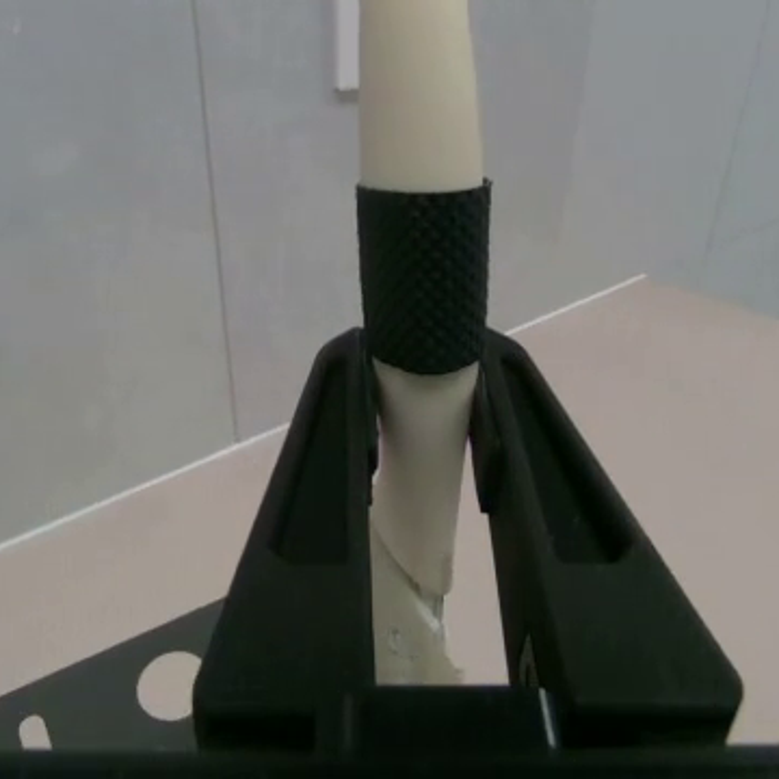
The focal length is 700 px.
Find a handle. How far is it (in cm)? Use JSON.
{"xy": [418, 258], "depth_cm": 9.1}
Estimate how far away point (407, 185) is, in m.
0.089
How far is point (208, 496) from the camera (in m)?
0.480
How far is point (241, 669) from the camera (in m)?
0.062
